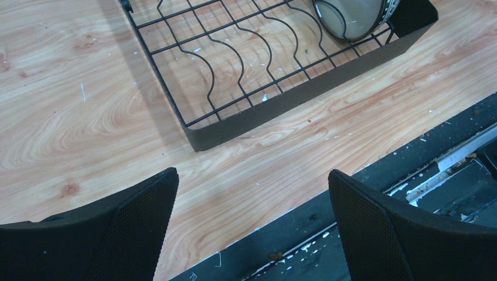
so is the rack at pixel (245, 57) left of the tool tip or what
Yes.
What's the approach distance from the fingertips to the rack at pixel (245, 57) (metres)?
0.191 metres.
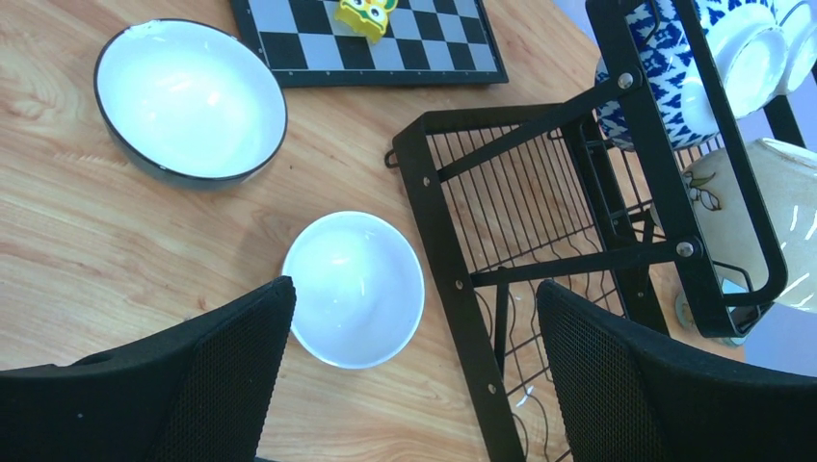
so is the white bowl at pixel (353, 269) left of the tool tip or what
Yes.
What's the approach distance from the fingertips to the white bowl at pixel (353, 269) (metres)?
0.121 metres.
